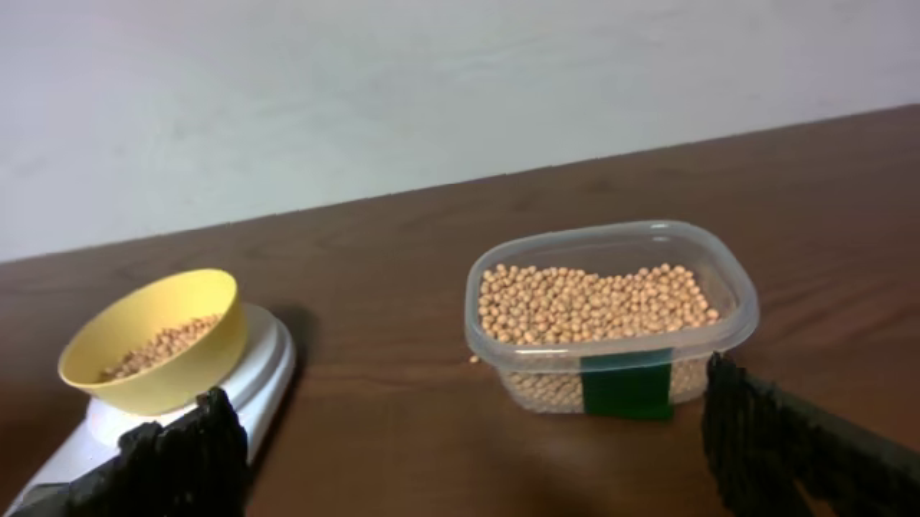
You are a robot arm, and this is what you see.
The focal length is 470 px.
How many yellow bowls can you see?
Just one.
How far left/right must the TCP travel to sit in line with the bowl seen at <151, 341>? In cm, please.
Left by 24.4 cm.
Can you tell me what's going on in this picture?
A clear plastic container and a yellow bowl, both holding small round beige beans or pellets, sit near a pale wall on a dark wooden surface, with the bowl on a white device and dark gripper fingers at the bottom edge.
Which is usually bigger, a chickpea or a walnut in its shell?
A walnut in its shell is usually bigger than a chickpea.
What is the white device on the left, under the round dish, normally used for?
It looks like a kitchen scale, which is normally used for weighing ingredients.
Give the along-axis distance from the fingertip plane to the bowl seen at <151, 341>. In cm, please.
23.4 cm.
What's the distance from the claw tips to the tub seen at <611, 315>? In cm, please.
22.3 cm.
